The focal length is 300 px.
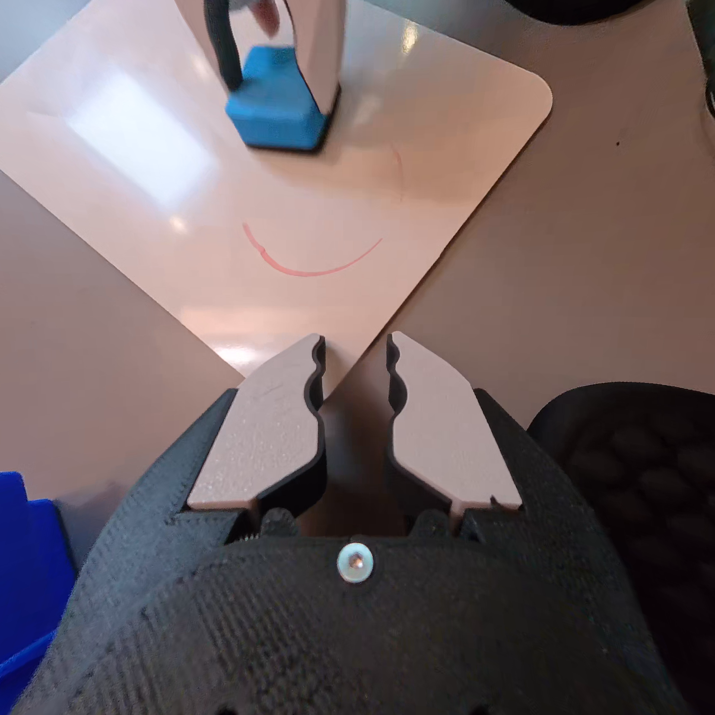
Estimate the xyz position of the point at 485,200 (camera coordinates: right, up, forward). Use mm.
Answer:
(67, 83, 158)

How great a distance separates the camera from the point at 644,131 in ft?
0.517

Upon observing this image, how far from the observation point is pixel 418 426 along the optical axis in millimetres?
81

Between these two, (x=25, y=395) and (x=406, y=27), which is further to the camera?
(x=406, y=27)

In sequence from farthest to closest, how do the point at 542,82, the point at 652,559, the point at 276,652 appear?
1. the point at 542,82
2. the point at 652,559
3. the point at 276,652

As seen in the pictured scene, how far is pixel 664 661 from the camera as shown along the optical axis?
0.318 ft

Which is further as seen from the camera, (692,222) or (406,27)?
(406,27)

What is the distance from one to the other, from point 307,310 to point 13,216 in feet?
0.663

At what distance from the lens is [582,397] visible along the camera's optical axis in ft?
0.406

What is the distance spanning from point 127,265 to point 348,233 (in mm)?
127

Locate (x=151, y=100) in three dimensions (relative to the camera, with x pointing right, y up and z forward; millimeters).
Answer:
(-134, 168, 196)

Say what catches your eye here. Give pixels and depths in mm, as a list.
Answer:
- whiteboard (193,193): 177 mm
- blue bin (27,542): 115 mm
- brown table (580,270): 146 mm

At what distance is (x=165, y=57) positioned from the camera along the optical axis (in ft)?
0.665

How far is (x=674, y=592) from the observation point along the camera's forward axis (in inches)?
3.97

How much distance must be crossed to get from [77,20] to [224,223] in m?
0.221

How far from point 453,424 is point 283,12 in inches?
10.99

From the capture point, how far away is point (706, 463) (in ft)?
0.354

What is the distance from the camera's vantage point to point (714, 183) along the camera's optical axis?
5.84 inches
